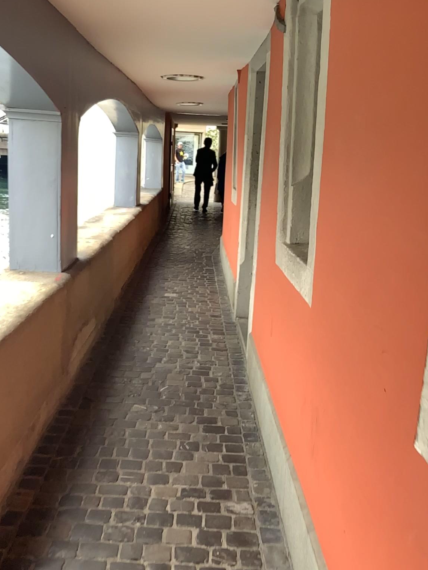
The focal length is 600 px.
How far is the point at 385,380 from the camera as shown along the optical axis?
1224 mm

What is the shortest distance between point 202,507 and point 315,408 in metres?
0.78

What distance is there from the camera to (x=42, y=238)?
11.1 ft

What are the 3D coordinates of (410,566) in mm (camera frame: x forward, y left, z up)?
(1037, -342, -489)

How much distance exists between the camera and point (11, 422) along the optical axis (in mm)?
2409

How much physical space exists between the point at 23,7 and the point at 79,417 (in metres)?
1.89

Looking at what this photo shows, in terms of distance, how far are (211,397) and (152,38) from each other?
2164 mm

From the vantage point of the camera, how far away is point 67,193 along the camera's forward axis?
3.56m

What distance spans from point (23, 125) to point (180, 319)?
2.17 metres

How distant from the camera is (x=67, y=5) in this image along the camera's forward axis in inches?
108

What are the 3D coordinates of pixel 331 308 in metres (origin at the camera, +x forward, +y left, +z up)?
(1.67, -0.33, -0.06)

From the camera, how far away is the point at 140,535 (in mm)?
2133

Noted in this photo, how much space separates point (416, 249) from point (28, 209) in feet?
8.66

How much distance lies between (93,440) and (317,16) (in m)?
2.03

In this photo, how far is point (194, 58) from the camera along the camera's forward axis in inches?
172

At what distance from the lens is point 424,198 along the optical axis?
1039 mm

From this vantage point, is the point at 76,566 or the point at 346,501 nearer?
the point at 346,501

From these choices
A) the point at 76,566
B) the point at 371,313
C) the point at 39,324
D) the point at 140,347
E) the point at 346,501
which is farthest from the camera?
the point at 140,347

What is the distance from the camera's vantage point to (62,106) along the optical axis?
334cm

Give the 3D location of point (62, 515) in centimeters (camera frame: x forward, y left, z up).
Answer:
(222, 57, -87)

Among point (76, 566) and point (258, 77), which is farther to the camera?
point (258, 77)

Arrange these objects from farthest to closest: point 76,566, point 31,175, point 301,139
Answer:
1. point 31,175
2. point 301,139
3. point 76,566

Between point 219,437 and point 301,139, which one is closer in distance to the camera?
point 301,139
